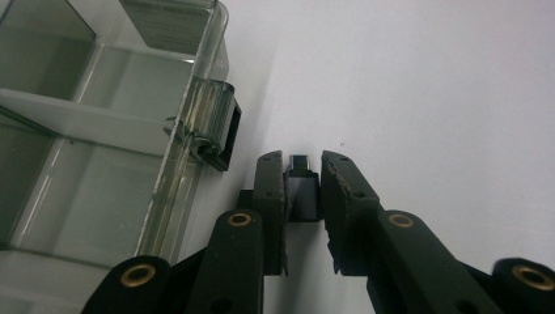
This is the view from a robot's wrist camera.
Determine whether the small black block located at (301, 190) is located at a distance greater than 22 centimetres from the camera. Answer: No.
How far off is pixel (190, 160) from the small black block located at (301, 190)? Answer: 3.7 centimetres.
Please report the distance between the lens and pixel (225, 278). Answer: 5.1 centimetres.
Which is nearer in depth, pixel (406, 198) or pixel (422, 13)? Answer: Pixel (406, 198).
Tell me which of pixel (190, 160) and pixel (398, 111) sits nearer to the lens. Answer: Pixel (190, 160).
